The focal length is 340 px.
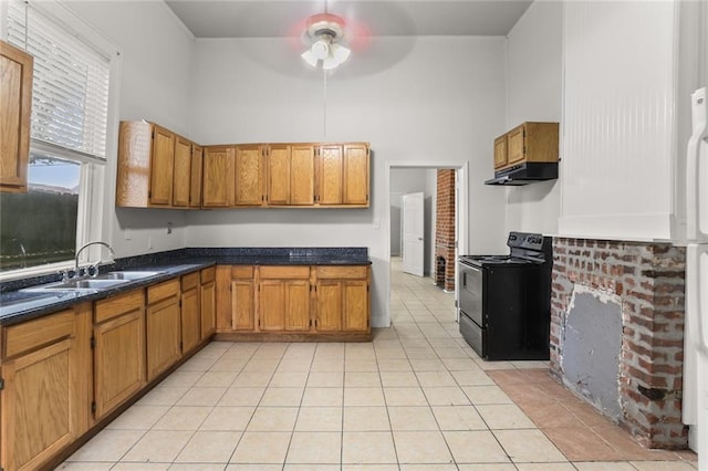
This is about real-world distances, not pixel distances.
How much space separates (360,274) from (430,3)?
3.17 m

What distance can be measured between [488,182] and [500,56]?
1.82 m

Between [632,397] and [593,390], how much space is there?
0.35 m

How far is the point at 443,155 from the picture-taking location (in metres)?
4.57

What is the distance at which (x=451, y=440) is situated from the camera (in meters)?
2.13

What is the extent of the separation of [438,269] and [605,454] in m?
5.17

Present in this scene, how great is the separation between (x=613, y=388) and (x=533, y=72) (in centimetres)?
330

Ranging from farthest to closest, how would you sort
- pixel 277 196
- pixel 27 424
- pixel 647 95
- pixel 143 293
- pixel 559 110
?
pixel 277 196
pixel 559 110
pixel 143 293
pixel 647 95
pixel 27 424

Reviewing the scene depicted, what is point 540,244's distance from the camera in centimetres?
352

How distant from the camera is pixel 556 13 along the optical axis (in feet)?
11.4

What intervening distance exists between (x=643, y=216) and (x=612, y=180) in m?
0.36

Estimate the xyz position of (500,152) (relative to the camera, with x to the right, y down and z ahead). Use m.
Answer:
(1.75, -1.00, 4.10)

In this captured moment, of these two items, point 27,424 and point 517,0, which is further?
point 517,0

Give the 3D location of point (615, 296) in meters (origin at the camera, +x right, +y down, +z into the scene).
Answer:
(1.76, 0.41, 2.31)

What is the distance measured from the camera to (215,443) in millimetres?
2107

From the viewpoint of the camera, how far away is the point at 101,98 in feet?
9.80

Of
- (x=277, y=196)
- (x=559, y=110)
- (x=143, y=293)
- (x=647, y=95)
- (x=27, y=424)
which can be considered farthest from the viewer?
(x=277, y=196)

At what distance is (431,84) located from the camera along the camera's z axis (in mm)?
4543

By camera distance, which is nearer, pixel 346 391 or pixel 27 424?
pixel 27 424

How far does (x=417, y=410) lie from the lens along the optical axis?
2482mm

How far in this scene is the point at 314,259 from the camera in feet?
14.3

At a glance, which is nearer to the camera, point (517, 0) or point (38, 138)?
point (38, 138)

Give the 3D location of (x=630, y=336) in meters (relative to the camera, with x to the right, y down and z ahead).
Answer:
(1.75, 0.64, 2.18)
